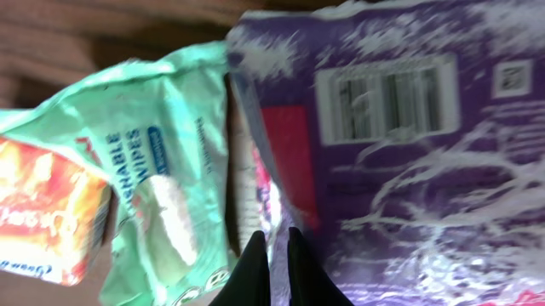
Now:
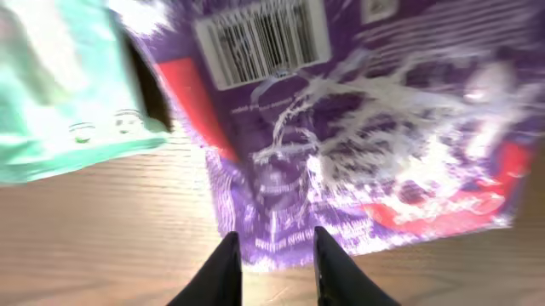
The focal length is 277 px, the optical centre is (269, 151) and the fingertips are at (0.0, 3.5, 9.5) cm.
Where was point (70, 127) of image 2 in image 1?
[180, 292]
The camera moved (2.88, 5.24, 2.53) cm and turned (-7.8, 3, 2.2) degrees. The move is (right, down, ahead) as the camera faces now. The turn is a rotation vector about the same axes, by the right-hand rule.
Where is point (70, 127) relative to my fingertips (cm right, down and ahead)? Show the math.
In image 1: (180, 292)
Lens distortion: small
With the camera's turn undone = (180, 292) rotated by (7.8, -3, -2.2) degrees = (174, 253)
Parallax in y = 253 − 127 = 126 px
Pixels from centre = 253 − 151 = 102 px
Depth = (focal length × move down − pixels from centre × move ahead) / parallax = (277 × 5.24 − 102 × 2.53) / 126 = (1451.48 − 258.06) / 126 = 1193.42 / 126 = 9.5 cm
Right of the camera = (x − centre x) × depth / focal length = (70 − 269) × 9.5 / 277 = -6.8 cm
Down from the camera = (y − centre y) × depth / focal length = (127 − 151) × 9.5 / 277 = -0.8 cm
Offset = (right, down, depth) − fingertips = (-6.8, -0.8, 9.5) − (0.0, 3.5, 9.5) = (-6.8, -4.3, 0.0) cm
Is that point where the fingertips would close? no
